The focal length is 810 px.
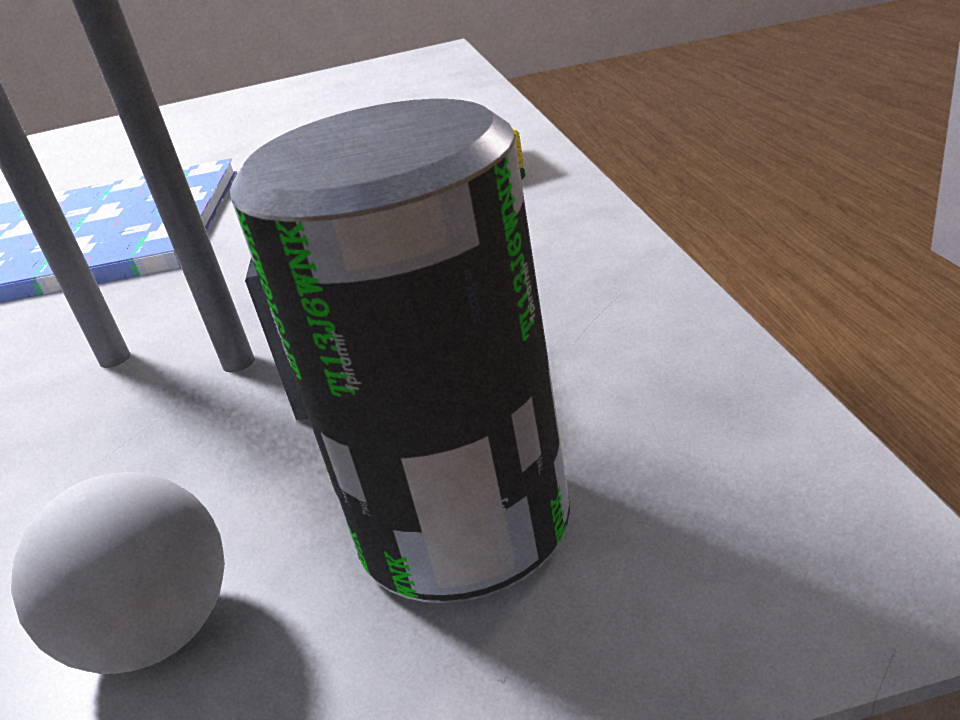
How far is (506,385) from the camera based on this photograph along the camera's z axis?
0.193m

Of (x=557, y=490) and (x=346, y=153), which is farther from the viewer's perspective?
(x=557, y=490)

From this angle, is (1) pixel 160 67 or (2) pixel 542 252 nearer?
(2) pixel 542 252

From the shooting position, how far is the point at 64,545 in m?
0.197

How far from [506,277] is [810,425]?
0.438ft

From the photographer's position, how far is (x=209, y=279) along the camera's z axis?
1.086 feet

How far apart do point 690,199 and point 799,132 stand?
547mm

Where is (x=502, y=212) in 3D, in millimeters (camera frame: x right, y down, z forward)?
(5, -32, 176)

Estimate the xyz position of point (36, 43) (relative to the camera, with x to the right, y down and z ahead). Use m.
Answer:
(-1.822, -1.300, 3.344)

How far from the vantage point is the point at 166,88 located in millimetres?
3483

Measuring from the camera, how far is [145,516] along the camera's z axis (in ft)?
0.674

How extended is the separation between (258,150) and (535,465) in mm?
103

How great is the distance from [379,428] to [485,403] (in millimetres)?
25

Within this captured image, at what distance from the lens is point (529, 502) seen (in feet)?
0.699

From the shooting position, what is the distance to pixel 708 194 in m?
2.198

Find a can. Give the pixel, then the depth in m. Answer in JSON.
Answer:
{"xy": [415, 338], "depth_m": 0.176}

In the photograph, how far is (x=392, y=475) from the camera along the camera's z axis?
0.647ft
